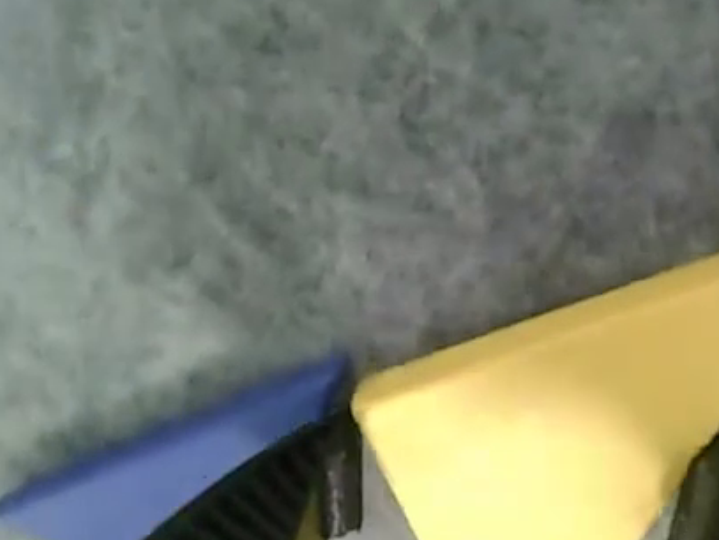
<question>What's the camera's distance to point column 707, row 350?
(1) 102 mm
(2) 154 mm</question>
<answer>1</answer>
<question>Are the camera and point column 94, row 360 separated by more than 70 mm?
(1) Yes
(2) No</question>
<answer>1</answer>
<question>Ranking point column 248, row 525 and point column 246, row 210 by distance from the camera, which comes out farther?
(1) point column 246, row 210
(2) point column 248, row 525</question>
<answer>1</answer>
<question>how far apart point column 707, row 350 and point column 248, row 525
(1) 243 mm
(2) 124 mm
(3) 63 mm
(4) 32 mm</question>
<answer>3</answer>
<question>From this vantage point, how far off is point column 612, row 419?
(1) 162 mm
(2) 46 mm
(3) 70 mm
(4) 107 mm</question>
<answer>4</answer>
